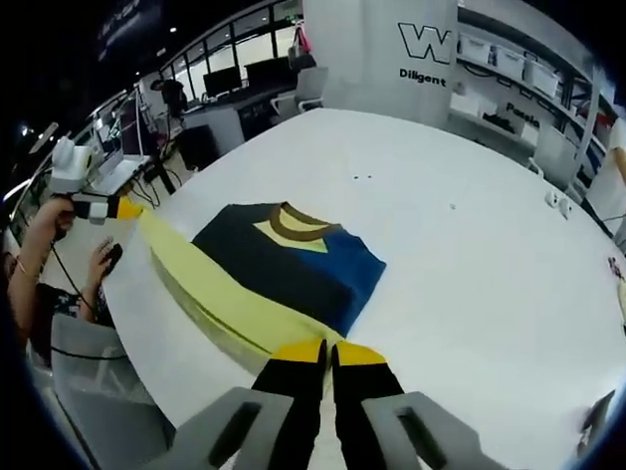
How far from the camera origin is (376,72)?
1.797m

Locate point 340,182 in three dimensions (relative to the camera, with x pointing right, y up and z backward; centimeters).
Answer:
(6.1, 11.7, -45.6)

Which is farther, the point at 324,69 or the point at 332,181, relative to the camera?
the point at 324,69

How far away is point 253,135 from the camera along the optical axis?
2.008 meters

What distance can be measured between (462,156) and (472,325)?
58.8 centimetres

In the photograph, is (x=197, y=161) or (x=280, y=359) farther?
(x=197, y=161)

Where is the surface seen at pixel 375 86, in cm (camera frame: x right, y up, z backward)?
(29.7, 74.8, -81.9)

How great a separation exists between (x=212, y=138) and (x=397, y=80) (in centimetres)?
225.2

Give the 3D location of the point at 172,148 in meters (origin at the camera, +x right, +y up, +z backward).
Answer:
(-2.560, 1.580, -2.951)

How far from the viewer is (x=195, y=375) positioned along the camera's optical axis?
206 millimetres

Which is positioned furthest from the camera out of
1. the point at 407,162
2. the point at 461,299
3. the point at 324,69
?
the point at 324,69

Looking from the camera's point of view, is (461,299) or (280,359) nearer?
(280,359)

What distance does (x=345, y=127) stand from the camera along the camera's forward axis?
0.714m

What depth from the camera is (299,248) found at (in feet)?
1.096

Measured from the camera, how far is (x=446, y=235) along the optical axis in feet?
1.074

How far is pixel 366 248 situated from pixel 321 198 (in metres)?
0.153

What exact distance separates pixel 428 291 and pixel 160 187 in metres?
3.065

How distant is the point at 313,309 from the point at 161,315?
0.871 ft

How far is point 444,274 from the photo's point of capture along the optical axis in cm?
27.6

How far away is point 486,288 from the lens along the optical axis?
24.4cm

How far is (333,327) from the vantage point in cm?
24.2

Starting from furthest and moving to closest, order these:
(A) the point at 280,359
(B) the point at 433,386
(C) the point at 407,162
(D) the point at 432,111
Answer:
(D) the point at 432,111
(C) the point at 407,162
(B) the point at 433,386
(A) the point at 280,359

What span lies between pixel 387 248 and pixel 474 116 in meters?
1.884
